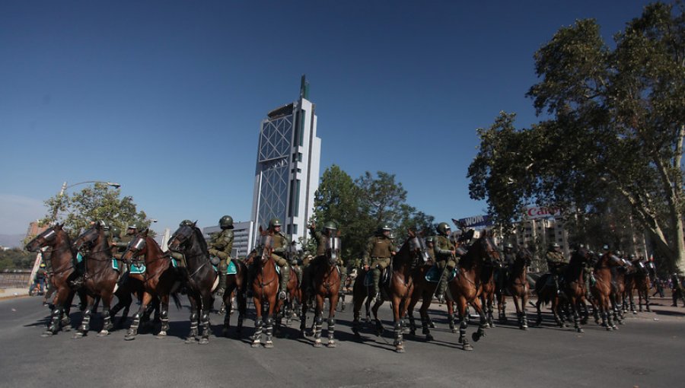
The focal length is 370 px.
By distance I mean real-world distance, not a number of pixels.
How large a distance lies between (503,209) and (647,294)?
848 centimetres

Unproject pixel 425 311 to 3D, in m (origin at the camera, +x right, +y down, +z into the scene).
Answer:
(2.49, 3.54, 11.20)

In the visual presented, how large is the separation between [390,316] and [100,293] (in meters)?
12.6

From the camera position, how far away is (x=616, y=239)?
4788 centimetres

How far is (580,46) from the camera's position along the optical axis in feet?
62.6

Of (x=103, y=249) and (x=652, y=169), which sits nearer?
(x=103, y=249)

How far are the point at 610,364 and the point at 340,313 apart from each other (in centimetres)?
1308

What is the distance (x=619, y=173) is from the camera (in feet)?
67.6

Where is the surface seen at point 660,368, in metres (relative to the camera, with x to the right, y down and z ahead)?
(6.48, 3.56, 7.57)

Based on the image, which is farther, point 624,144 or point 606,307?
point 624,144

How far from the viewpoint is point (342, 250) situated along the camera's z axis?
39.7 metres

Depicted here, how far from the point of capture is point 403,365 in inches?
296

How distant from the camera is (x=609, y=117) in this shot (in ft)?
64.5

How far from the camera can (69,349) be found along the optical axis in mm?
8070

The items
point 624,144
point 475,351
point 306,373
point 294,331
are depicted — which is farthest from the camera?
point 624,144

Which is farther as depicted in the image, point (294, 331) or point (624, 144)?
point (624, 144)

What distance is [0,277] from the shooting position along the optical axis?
35.8m

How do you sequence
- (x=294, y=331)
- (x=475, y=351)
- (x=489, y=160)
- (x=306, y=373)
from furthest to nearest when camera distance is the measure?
(x=489, y=160), (x=294, y=331), (x=475, y=351), (x=306, y=373)

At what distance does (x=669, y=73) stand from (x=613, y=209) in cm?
2707

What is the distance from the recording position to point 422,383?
630 cm

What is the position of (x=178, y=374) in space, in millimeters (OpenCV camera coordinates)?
(-2832, 3122, 6414)

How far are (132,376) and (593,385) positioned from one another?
25.6 ft

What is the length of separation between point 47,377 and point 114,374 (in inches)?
38.8
